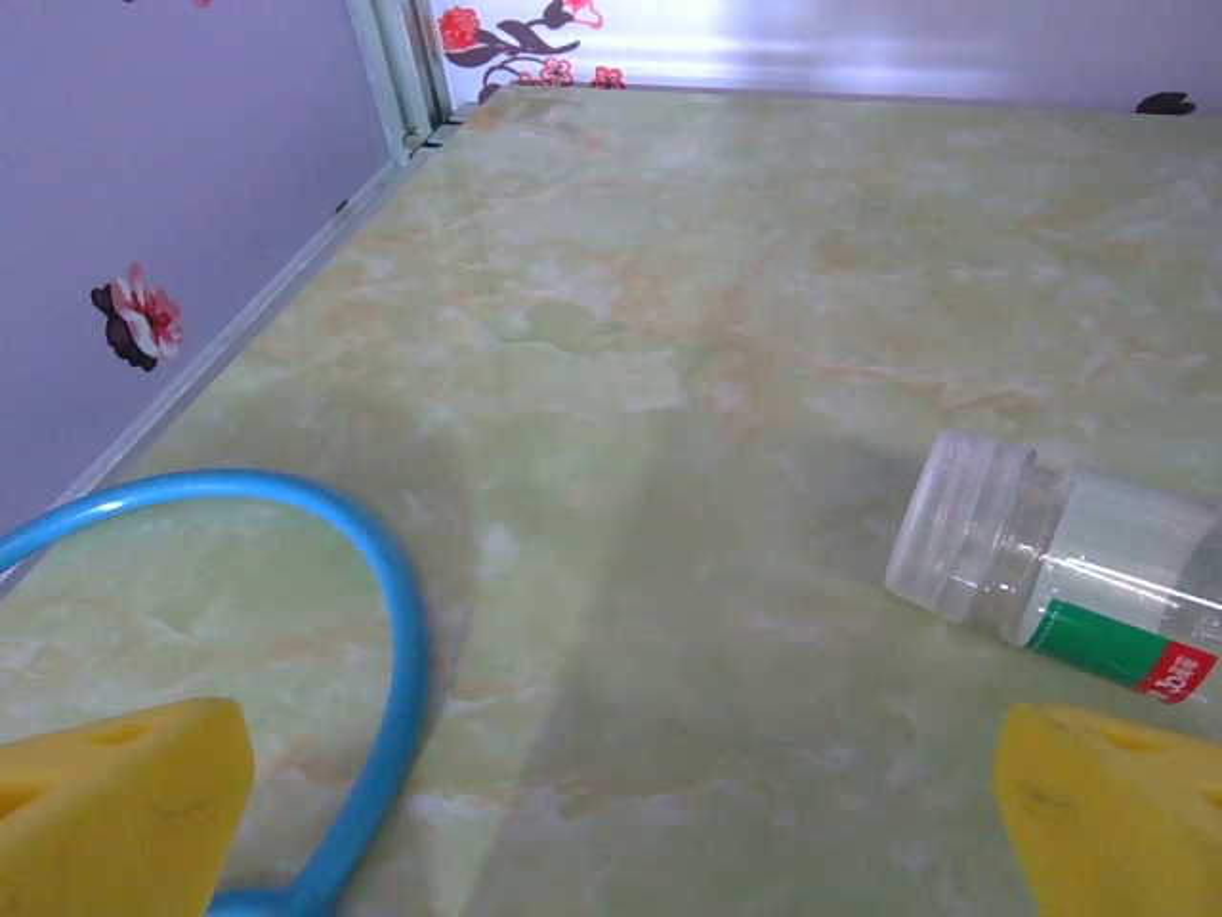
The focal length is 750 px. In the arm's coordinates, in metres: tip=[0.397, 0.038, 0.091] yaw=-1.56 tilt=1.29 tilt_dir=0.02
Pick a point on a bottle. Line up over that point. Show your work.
Bottle: at (1060, 575)
Spot straight below the gripper: (643, 877)
Offset right in the image ≈ 0.084 m
Offset up in the image ≈ 0.041 m
Image right, in the arm's axes = (cos(yaw), sin(yaw)) = (cos(-1.56), sin(-1.56)) = (0.011, -1.000)
Image up, in the arm's axes = (-sin(yaw), cos(yaw)) = (1.000, 0.011)
Move = offset right * image right + offset up * image up = 0.084 * (0.011, -1.000) + 0.041 * (1.000, 0.011) = (0.042, -0.084) m
Target = tip + move = (0.397, 0.038) + (0.042, -0.084) = (0.439, -0.046) m
Length of the move = sqrt(0.042^2 + (-0.084)^2) = 0.094 m
Lined up already (within 0.02 m)? 0.094 >= 0.02, so no
